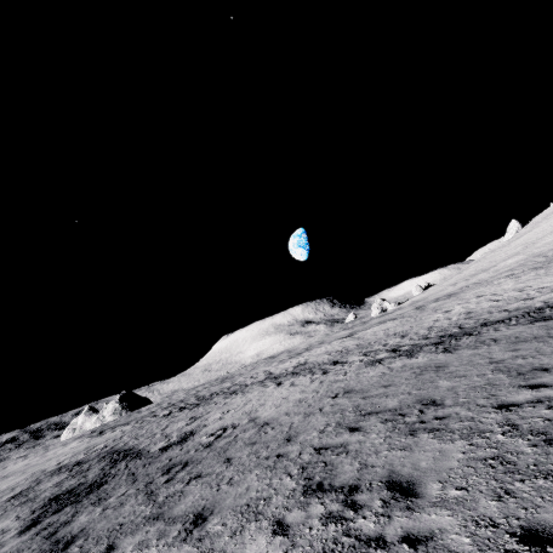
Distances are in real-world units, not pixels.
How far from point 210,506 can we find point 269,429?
5.45m

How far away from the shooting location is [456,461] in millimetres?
5724

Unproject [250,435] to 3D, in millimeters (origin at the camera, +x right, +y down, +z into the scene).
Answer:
(-891, 5683, 13387)

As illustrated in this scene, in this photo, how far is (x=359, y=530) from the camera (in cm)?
486

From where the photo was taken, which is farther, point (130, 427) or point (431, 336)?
point (130, 427)

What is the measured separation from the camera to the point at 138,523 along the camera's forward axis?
28.0ft

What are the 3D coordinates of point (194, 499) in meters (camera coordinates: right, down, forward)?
(-1.87, 5.18, 8.76)

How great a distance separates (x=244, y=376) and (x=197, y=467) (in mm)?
45241

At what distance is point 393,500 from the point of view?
5.29 m

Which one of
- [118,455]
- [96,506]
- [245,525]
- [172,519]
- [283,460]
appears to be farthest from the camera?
[118,455]

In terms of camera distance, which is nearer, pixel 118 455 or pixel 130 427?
pixel 118 455

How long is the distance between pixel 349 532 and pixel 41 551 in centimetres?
851

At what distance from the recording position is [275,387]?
26057 millimetres

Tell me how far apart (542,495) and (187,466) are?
1080 centimetres

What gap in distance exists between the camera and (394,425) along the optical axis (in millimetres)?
8593

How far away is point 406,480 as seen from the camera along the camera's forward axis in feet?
18.7

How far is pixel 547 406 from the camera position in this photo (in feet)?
21.1

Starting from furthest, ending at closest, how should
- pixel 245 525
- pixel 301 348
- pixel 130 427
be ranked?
1. pixel 301 348
2. pixel 130 427
3. pixel 245 525

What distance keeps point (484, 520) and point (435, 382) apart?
7.35m

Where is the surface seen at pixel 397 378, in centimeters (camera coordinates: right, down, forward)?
(439, 378, 1365)

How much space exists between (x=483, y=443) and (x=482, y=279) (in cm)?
4580

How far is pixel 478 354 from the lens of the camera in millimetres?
12590
